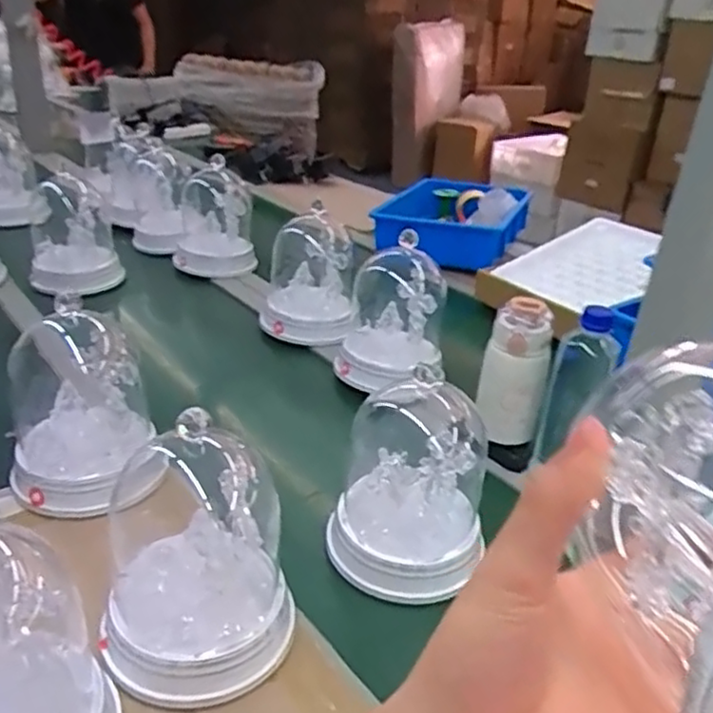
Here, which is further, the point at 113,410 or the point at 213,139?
the point at 213,139

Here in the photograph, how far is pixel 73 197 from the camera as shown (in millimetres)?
1248

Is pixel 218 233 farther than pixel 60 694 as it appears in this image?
Yes

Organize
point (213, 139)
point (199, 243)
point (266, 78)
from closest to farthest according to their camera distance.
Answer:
point (199, 243)
point (213, 139)
point (266, 78)

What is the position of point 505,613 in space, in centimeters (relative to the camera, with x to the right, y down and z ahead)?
(4.8, 8.4, 22.2)

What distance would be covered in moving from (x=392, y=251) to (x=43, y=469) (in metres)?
0.498

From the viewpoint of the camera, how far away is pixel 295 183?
201.2 cm

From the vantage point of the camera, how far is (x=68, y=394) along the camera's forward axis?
71.1cm

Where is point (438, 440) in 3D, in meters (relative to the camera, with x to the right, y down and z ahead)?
(0.072, 0.073, 0.594)

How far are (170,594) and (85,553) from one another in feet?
0.651

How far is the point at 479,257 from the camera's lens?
133.4 centimetres

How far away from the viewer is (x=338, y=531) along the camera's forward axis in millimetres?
647

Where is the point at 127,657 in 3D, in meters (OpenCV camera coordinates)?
(-0.169, 0.222, 0.504)

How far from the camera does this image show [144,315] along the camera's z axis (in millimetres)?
1288

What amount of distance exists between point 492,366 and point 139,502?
1.321 ft

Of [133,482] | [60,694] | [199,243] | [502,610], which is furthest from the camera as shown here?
[199,243]

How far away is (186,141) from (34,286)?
4.661 feet

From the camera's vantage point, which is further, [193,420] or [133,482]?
[133,482]

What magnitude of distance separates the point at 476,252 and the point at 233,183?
0.483 m

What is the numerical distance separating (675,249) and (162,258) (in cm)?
99.3

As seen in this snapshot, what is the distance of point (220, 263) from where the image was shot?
1287mm

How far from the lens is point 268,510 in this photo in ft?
1.943

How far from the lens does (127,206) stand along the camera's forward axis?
144.5 cm
